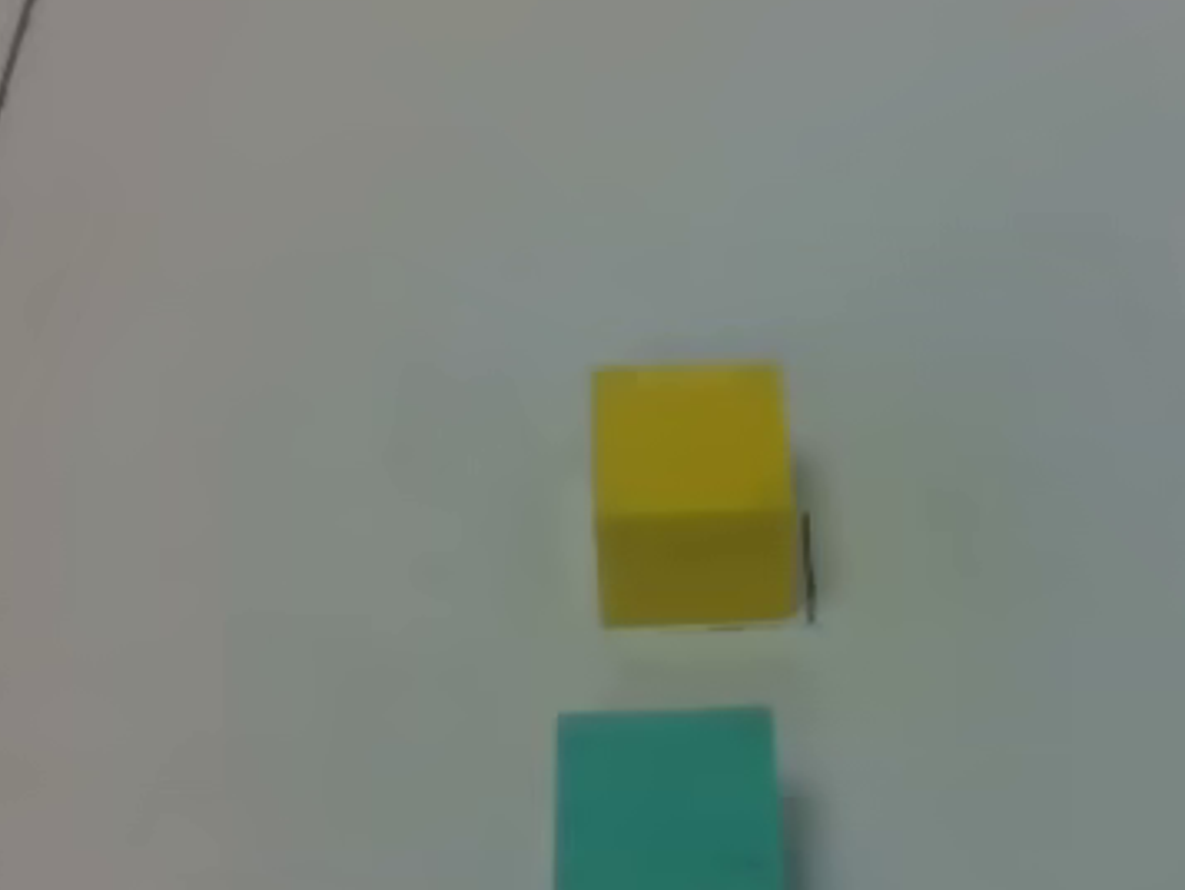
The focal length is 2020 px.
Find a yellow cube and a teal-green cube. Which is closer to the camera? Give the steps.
Yellow cube: pixel (688, 443), depth: about 41.2 cm
Teal-green cube: pixel (668, 825), depth: about 35.9 cm
Compare the depths: 35.9 < 41.2
Closer to the camera: teal-green cube
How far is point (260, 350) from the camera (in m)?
0.474
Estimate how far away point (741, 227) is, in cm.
50.7
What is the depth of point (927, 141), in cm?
52.9
